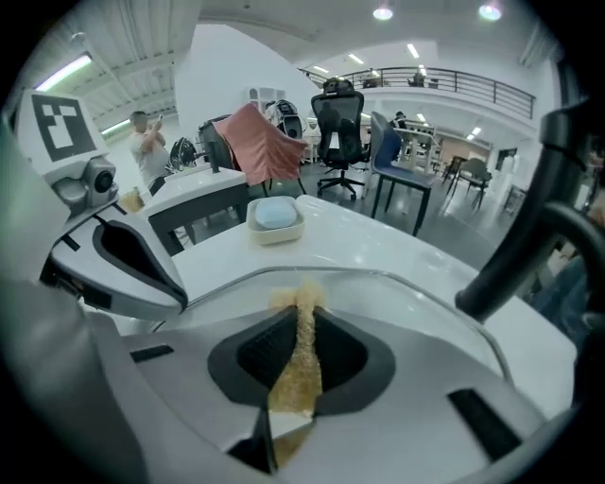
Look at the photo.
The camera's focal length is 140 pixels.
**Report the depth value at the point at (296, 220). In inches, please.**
Approximately 7.1 in.

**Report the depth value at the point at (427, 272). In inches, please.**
Approximately 4.8 in.

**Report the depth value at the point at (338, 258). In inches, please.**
Approximately 5.9 in.

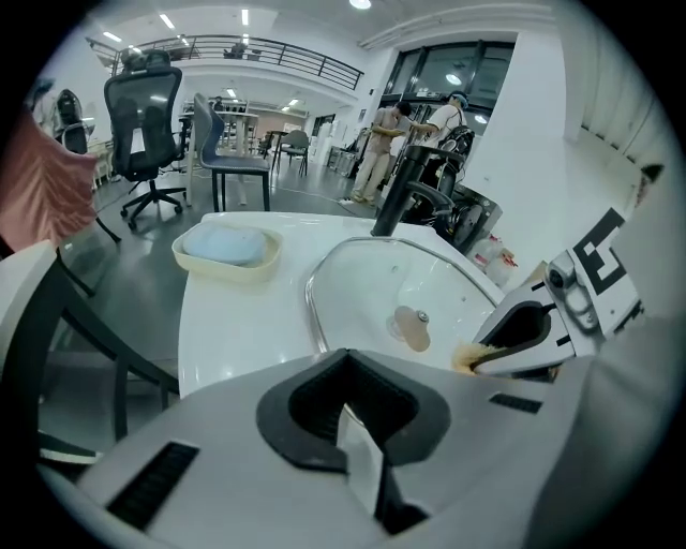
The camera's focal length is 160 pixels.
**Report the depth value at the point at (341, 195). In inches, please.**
Approximately 89.5 in.

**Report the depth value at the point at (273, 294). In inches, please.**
Approximately 5.5 in.

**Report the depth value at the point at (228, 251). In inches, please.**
Approximately 5.1 in.

